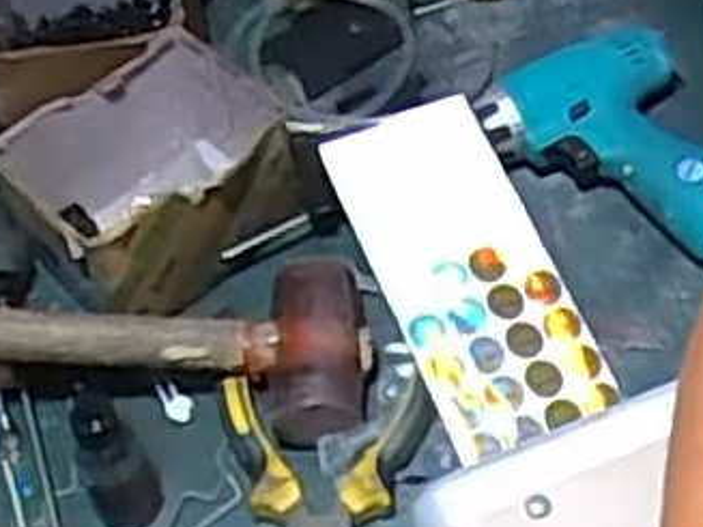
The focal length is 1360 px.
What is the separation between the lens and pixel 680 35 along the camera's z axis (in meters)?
0.91

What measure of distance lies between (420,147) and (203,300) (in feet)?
0.53

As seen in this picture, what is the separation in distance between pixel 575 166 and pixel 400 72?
0.15m

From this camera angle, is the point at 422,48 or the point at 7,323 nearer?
the point at 7,323

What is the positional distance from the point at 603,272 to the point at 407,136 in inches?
5.76

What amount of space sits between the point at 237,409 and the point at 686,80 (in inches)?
14.53

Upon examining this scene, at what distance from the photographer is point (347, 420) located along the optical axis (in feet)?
2.43

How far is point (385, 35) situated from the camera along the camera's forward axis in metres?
0.94

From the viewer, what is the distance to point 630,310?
79.7 centimetres

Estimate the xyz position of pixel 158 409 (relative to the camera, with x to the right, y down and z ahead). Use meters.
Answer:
(-0.108, 0.081, 0.791)

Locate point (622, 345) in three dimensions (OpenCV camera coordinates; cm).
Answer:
(15.6, 4.7, 78.1)

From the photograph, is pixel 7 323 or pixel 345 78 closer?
pixel 7 323

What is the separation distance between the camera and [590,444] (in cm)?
46.1

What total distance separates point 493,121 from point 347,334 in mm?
173

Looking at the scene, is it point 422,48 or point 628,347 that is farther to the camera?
point 422,48

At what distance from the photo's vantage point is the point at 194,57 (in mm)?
825

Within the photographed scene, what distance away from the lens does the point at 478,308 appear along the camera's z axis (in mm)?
771

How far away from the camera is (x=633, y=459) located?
45.1 cm

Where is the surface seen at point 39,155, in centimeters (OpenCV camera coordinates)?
(-18.2, -6.4, 81.9)

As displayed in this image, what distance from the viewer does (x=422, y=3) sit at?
954 millimetres

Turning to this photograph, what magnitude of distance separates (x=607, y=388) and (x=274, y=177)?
8.84 inches
